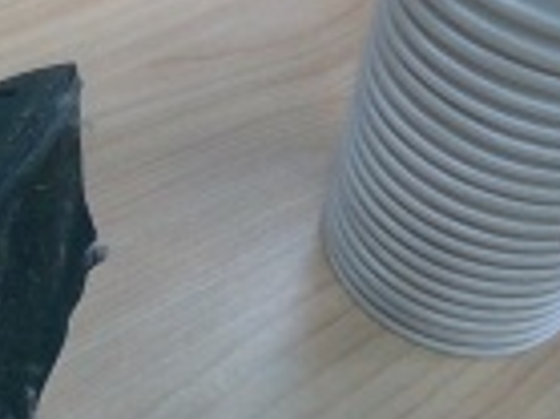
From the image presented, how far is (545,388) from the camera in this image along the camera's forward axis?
0.22 metres

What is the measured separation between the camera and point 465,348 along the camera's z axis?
0.733ft

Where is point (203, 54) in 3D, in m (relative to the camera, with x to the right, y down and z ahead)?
(-0.026, -0.052, 0.288)

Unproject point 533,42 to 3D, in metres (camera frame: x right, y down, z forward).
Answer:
(0.045, -0.030, 0.156)

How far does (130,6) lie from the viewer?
0.30 metres

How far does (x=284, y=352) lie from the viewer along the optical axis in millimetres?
220

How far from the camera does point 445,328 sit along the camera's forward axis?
0.718ft

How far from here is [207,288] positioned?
0.23 meters

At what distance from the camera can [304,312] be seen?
0.747 feet

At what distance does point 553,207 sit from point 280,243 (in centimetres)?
8.2

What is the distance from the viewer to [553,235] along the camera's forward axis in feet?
0.63

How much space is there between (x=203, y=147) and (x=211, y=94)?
0.02 metres

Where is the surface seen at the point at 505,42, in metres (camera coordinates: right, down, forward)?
(0.041, -0.031, 0.158)

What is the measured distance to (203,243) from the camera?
0.24 m

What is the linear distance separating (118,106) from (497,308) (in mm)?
128

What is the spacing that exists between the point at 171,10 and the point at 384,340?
143 mm
